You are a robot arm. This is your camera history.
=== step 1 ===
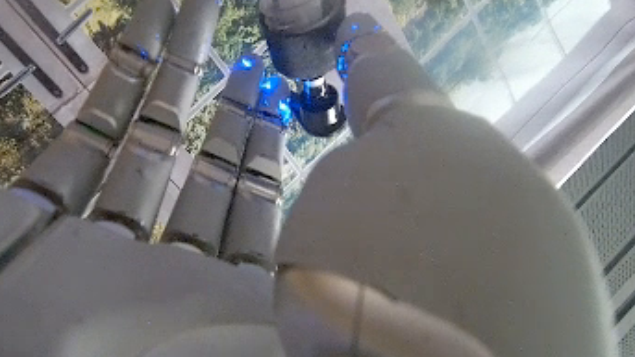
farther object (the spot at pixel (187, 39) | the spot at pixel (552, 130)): spot at pixel (552, 130)
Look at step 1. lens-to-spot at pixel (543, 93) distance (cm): 84.3
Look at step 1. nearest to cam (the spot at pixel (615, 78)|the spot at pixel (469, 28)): spot at pixel (469, 28)
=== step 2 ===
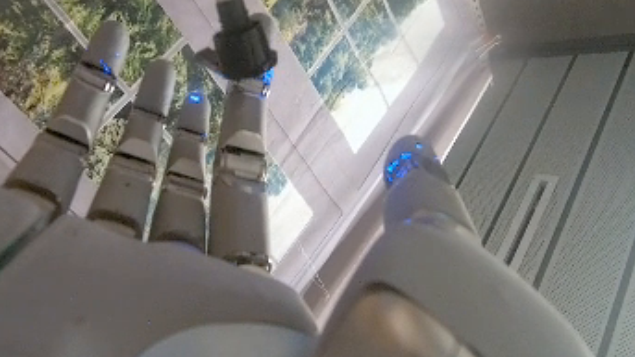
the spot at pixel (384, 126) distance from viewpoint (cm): 89.4
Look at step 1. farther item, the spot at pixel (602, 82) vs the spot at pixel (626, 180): spot at pixel (626, 180)
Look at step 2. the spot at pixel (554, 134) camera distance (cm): 178.6
